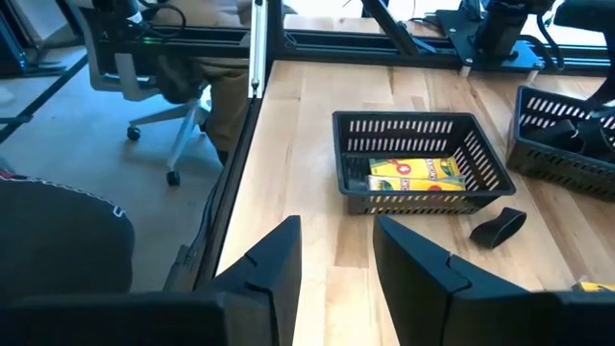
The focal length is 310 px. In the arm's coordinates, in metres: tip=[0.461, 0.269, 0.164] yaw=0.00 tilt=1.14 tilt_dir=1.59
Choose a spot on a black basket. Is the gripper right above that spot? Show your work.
Black basket: at (375, 135)
Spot straight below the gripper: below the image
Gap right in the image ≈ 0.051 m
Gap up in the image ≈ 0.211 m
Image right, in the arm's axes = (cos(yaw), sin(yaw)) = (cos(0.00), sin(0.00)) = (1.000, 0.000)
Image up, in the arm's axes = (-sin(yaw), cos(yaw)) = (0.000, 1.000)
Move = gap right · image right + gap up · image up = 0.051 · (1.000, 0.000) + 0.211 · (0.000, 1.000) = (0.051, 0.211) m
Target = tip + move = (0.461, 0.269) + (0.051, 0.211) = (0.512, 0.480) m
Distance to move = √(0.051² + 0.211²) = 0.217 m
Lined up (within 0.02 m)? 0.217 ≥ 0.02, so no
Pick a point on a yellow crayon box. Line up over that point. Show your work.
Yellow crayon box: at (381, 183)
Spot straight below the gripper: below the image
Gap right in the image ≈ 0.048 m
Gap up in the image ≈ 0.142 m
Image right, in the arm's axes = (cos(yaw), sin(yaw)) = (cos(0.00), sin(0.00)) = (1.000, 0.000)
Image up, in the arm's axes = (-sin(yaw), cos(yaw)) = (0.000, 1.000)
Move = gap right · image right + gap up · image up = 0.048 · (1.000, 0.000) + 0.142 · (0.000, 1.000) = (0.048, 0.142) m
Target = tip + move = (0.461, 0.269) + (0.048, 0.142) = (0.509, 0.411) m
Distance to move = √(0.048² + 0.142²) = 0.150 m
Already lined up (within 0.02 m)? 0.150 ≥ 0.02, so no
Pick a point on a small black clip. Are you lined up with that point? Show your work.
Small black clip: at (492, 232)
Spot straight below the gripper: below the image
Gap right in the image ≈ 0.144 m
Gap up in the image ≈ 0.096 m
Image right, in the arm's axes = (cos(yaw), sin(yaw)) = (cos(0.00), sin(0.00)) = (1.000, 0.000)
Image up, in the arm's axes = (-sin(yaw), cos(yaw)) = (0.000, 1.000)
Move = gap right · image right + gap up · image up = 0.144 · (1.000, 0.000) + 0.096 · (0.000, 1.000) = (0.144, 0.096) m
Target = tip + move = (0.461, 0.269) + (0.144, 0.096) = (0.605, 0.365) m
Distance to move = √(0.144² + 0.096²) = 0.173 m
Lined up (within 0.02 m)? 0.173 ≥ 0.02, so no
